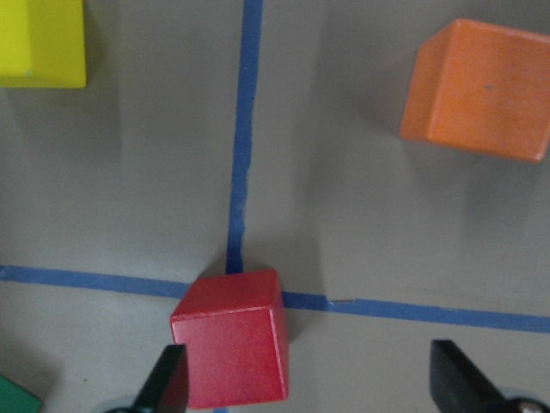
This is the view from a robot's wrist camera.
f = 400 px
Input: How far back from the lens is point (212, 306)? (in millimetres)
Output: 189
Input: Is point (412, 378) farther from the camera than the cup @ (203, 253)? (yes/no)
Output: Can't see any cup
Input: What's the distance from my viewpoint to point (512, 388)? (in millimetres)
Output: 234
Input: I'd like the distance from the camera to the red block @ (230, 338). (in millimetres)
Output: 185
